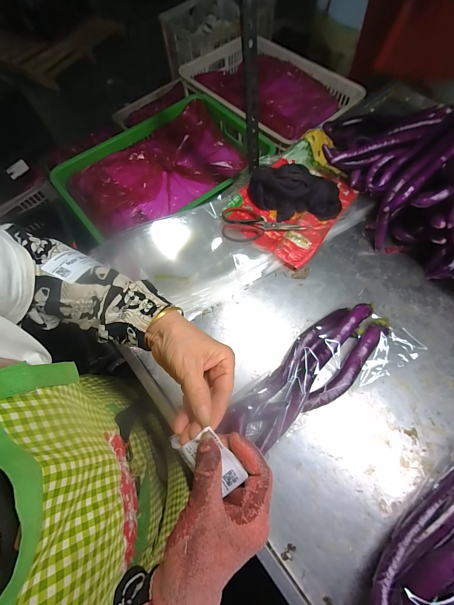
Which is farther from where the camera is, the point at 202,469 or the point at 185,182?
the point at 185,182

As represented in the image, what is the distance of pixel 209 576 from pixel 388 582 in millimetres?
313

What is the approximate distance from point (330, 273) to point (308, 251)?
68 mm

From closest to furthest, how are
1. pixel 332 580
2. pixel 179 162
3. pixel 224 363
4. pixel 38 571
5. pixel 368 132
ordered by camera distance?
pixel 38 571 → pixel 224 363 → pixel 332 580 → pixel 368 132 → pixel 179 162

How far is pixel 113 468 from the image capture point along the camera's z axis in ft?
0.765

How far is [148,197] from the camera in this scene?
75.0 centimetres

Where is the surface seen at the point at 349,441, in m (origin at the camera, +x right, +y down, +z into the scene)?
(0.210, 0.237, 0.431)

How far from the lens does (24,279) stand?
26.9 cm

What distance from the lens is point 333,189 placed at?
58.3 cm

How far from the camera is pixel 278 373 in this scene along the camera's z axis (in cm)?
43.0

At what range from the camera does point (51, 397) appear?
0.704 feet

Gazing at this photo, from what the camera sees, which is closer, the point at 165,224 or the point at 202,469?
the point at 202,469

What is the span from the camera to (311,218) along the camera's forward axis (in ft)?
1.933

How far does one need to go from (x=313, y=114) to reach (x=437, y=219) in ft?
2.047

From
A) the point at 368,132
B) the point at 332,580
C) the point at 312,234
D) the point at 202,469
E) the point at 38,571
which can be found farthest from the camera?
the point at 368,132

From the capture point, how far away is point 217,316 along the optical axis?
523 millimetres

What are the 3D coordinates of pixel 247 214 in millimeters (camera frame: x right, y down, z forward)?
(48, -207, 593)

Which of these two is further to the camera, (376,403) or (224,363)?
(376,403)

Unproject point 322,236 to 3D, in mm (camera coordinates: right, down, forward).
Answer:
(213, -148, 564)

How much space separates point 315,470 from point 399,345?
0.868 ft

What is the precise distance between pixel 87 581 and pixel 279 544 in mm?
321

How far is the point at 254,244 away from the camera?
0.556m

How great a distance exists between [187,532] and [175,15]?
2331 millimetres
